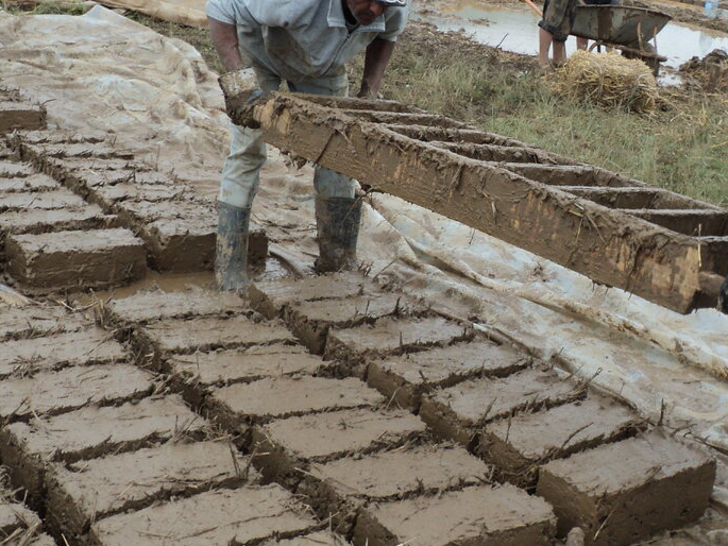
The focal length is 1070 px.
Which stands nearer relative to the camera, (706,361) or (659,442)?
(659,442)

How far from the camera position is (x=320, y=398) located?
3.76m

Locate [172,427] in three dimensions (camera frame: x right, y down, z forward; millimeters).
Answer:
(-600, 485, 3465)

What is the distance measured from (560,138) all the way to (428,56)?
323cm

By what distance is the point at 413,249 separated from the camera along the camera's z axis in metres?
5.86

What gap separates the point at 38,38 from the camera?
8.98 metres

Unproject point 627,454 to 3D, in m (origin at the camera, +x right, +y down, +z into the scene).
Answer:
(0.90, 0.62, 3.62)

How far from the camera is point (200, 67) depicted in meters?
8.68

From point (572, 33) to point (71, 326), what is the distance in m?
7.47

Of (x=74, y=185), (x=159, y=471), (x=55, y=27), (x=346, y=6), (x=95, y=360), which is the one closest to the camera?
(x=159, y=471)

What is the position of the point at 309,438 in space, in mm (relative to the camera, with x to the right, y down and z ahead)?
(-172, 531, 3506)

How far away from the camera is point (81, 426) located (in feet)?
11.2

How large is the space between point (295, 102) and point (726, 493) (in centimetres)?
223

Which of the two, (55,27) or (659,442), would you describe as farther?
(55,27)

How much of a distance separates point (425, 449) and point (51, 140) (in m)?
3.73

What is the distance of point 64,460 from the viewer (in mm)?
3273

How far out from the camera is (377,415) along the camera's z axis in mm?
3708

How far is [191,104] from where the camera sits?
8043 mm

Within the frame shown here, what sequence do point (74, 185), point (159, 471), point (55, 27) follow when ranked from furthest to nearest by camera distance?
1. point (55, 27)
2. point (74, 185)
3. point (159, 471)

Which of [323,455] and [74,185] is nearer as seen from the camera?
[323,455]

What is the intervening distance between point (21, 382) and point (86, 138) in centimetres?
321

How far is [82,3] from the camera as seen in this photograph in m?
10.4

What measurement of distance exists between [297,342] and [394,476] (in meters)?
0.96
